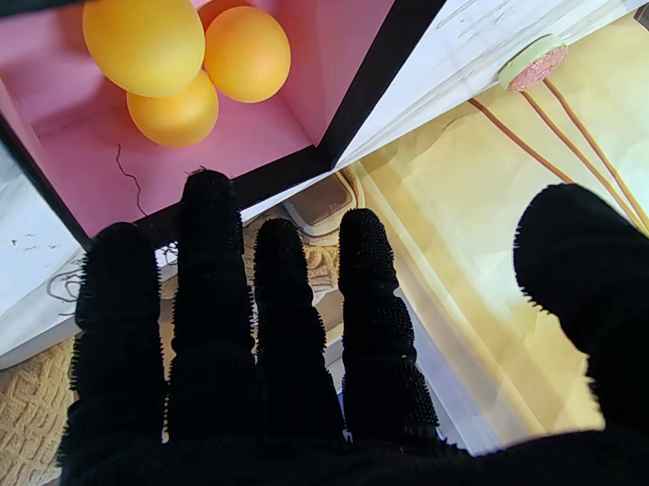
Query: I need to know which of the spot at [516, 36] and the spot at [140, 86] is farther from the camera.
Result: Between the spot at [140, 86] and the spot at [516, 36], the one that lies farther from the camera is the spot at [516, 36].
Query: depth check: the spot at [305, 38] vs the spot at [396, 125], which is farther
Result: Comparing the spot at [305, 38] with the spot at [396, 125], the object at greater depth is the spot at [396, 125].
Query: Depth of the spot at [298, 42] from the viewer?
Result: The camera depth at the spot at [298, 42] is 17.7 cm.
Query: Where along the depth axis is the spot at [209, 105], counting from the camera?
Result: Looking through the camera, the spot at [209, 105] is about 15.9 cm away.
Query: Tell me if the spot at [435, 329] is beyond 90 cm from the camera.
Result: no
